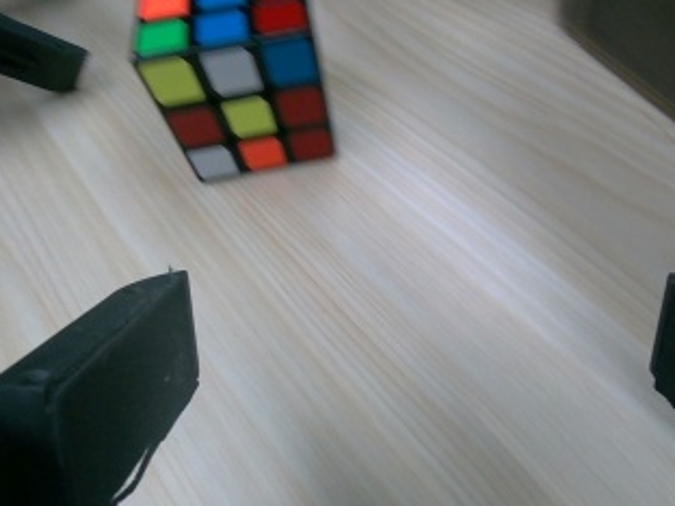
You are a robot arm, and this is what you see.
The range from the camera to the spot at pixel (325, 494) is 12.8 cm.
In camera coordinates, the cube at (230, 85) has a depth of 15.7 cm.
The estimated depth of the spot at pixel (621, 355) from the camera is 13.6 cm.
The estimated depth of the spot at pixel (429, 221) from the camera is 17.0 cm.
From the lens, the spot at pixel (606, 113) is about 18.6 cm away.
